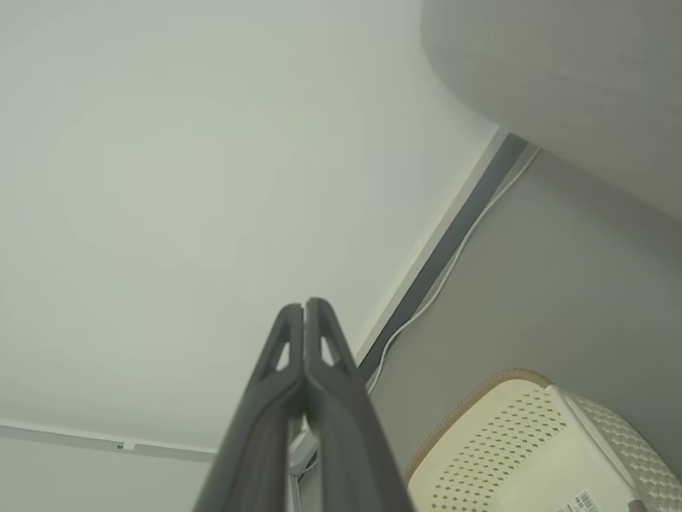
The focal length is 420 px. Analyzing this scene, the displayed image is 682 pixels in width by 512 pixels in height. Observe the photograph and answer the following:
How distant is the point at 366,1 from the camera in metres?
0.606

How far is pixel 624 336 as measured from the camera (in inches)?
20.70

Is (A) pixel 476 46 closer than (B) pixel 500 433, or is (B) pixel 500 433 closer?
(A) pixel 476 46

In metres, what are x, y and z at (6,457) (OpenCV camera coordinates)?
(-0.694, 0.419, 0.778)

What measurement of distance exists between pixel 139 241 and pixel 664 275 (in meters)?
0.748

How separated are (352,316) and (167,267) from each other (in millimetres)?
392

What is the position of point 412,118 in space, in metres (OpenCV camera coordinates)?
(0.114, -0.225, 0.714)

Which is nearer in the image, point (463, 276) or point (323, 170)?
point (323, 170)

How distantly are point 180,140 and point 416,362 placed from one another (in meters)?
0.610

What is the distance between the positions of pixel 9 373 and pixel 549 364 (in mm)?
978

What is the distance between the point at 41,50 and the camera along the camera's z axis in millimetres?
532

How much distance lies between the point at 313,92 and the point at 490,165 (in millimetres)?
347

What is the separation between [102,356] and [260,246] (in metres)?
0.408

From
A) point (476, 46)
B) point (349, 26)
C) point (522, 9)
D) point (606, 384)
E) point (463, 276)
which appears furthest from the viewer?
point (463, 276)

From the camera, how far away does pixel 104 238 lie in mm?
686

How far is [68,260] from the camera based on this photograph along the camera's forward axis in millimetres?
689

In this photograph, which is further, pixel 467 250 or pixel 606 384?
pixel 467 250

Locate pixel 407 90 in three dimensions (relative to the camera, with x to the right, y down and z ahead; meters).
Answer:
(0.103, -0.261, 0.688)

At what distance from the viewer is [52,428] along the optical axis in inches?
33.90

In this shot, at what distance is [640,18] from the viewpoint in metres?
0.212

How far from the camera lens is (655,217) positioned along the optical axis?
1.761 feet

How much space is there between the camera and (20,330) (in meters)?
0.734

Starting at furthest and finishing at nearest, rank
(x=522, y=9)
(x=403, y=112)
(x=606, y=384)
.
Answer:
(x=403, y=112), (x=606, y=384), (x=522, y=9)
